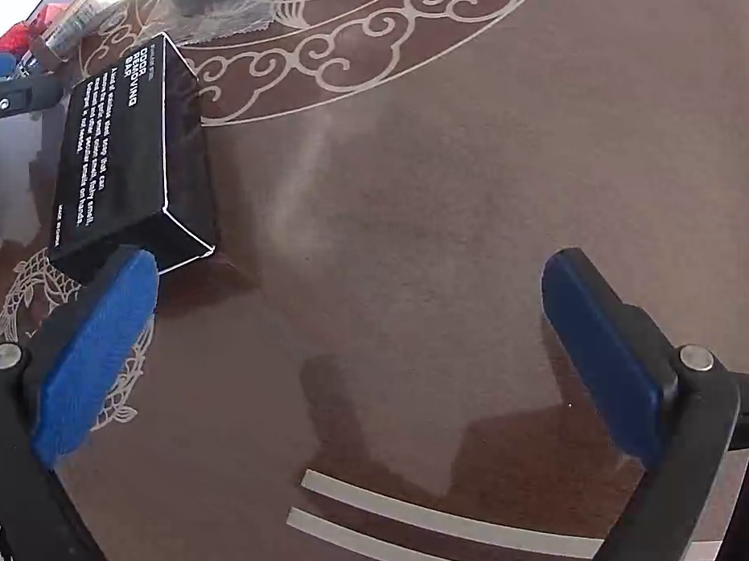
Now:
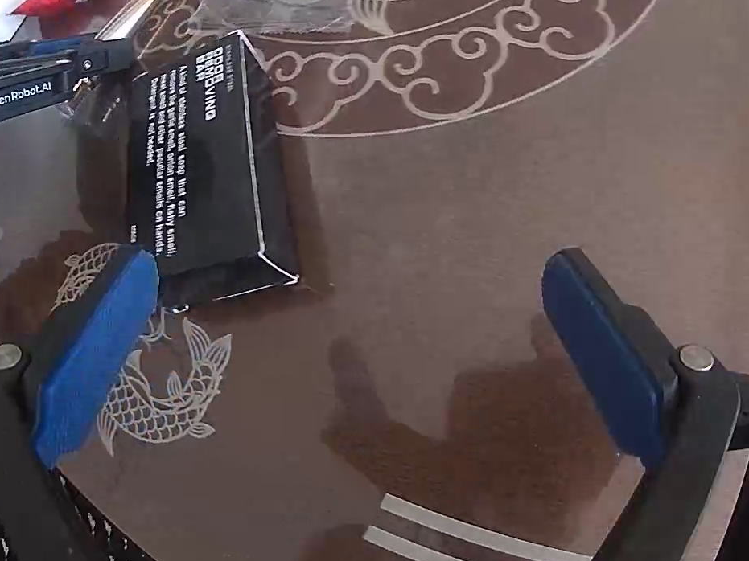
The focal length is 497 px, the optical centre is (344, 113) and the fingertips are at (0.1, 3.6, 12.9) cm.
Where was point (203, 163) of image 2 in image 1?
[124, 143]
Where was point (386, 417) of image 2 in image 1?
[329, 395]
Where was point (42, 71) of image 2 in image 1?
out of view
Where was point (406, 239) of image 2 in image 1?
[321, 203]
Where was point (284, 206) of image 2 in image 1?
[207, 191]
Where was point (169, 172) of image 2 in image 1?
[94, 154]
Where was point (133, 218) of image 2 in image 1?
[61, 199]
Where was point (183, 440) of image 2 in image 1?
[109, 426]
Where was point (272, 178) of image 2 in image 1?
[197, 167]
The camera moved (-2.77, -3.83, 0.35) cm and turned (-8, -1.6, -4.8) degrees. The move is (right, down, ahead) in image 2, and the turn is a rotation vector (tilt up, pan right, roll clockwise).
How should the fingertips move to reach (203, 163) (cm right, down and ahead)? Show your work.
In image 1: (124, 143)
Lens distortion: significant, but it mostly cancels in the depth
Corrected for the turn = (124, 143) rotated by (8, 1.6, 4.8) degrees = (141, 56)
Shift in y = 56 - 163 = -107 px
Pixels from centre = 56 - 113 = -57 px
Depth = (focal length * move down - pixels from centre * move ahead) / shift = (497 * (-3.83) - (-57) * 0.35) / (-107) = (-1903.51 - (-19.95)) / (-107) = -1883.56 / (-107) = 17.6 cm
Right of the camera ~ -5.2 cm
Down from the camera ~ 1.9 cm
Offset = (right, down, depth) - fingertips = (-5.2, 1.9, 17.6) - (0.1, 3.6, 12.9) = (-5.3, -1.7, 4.7) cm
Would the fingertips close on that exact spot? no
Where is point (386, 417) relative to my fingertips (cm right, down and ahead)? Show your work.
In image 1: (329, 395)
Lens distortion: too large to triangulate
Estimated depth ~ 13.9 cm
Right of the camera ~ 1.3 cm
Down from the camera ~ 9.9 cm
Offset = (right, down, depth) - fingertips = (1.3, 9.9, 13.9) - (0.1, 3.6, 12.9) = (1.2, 6.3, 1.0) cm
Would the fingertips close on that exact spot? no
